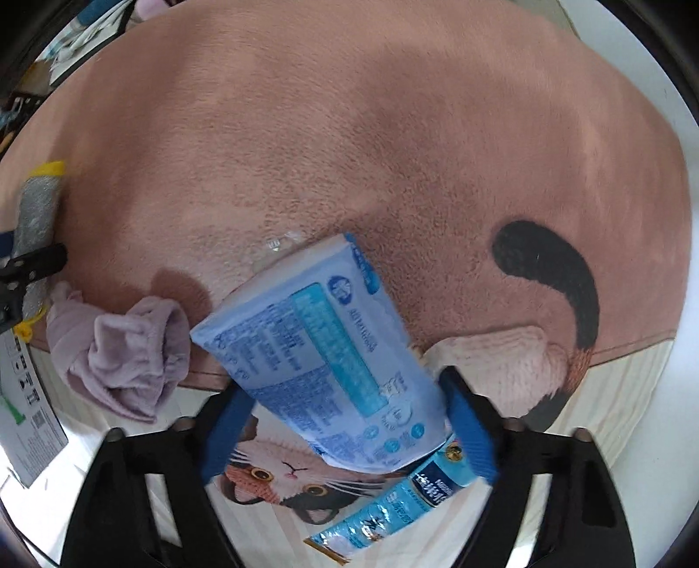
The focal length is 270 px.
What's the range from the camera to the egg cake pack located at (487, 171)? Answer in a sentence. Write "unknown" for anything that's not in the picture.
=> unknown
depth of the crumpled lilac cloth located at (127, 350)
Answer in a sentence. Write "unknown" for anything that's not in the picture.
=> In this image, the depth of the crumpled lilac cloth located at (127, 350) is roughly 9.1 cm.
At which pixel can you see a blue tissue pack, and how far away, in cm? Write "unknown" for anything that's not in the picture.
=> (323, 353), 8.9 cm
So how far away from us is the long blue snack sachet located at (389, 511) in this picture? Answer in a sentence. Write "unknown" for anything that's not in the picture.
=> The camera sees the long blue snack sachet located at (389, 511) at a depth of 14.0 cm.
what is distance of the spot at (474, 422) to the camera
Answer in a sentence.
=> In this image, the depth of the spot at (474, 422) is roughly 8.0 cm.
